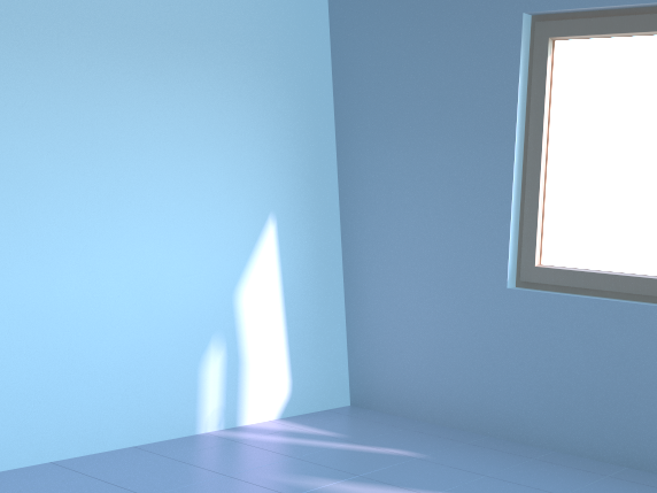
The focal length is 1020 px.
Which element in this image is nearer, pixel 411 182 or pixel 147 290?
pixel 147 290

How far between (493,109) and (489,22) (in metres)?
0.41

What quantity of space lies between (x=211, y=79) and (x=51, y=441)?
1767 millimetres

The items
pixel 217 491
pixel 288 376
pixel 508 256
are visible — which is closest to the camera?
pixel 217 491

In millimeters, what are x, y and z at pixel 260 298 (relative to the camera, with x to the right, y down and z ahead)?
(-325, 248, 4897)

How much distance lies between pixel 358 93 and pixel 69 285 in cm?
191

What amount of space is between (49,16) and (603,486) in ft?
9.50

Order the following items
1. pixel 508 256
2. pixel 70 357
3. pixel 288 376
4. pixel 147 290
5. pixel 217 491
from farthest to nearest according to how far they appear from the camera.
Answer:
pixel 288 376 → pixel 508 256 → pixel 147 290 → pixel 70 357 → pixel 217 491

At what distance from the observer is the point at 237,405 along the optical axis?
4783mm

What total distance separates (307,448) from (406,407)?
82 cm

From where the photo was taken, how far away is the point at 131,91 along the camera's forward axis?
14.4 feet

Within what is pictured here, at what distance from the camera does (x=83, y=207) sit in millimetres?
4179

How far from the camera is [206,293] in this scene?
183 inches

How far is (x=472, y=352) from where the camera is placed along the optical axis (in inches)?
190

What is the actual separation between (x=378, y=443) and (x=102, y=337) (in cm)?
131

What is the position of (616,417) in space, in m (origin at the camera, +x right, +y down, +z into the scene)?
(1.25, 0.74, 4.35)

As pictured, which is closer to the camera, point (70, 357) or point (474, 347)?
point (70, 357)

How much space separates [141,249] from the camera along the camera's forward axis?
14.4 ft

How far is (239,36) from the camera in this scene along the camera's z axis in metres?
4.90

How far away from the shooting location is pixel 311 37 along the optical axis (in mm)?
5288

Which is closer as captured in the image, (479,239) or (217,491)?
(217,491)

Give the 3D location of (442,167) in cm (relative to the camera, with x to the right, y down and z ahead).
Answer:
(56, -39, 493)

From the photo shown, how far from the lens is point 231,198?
4.79 meters
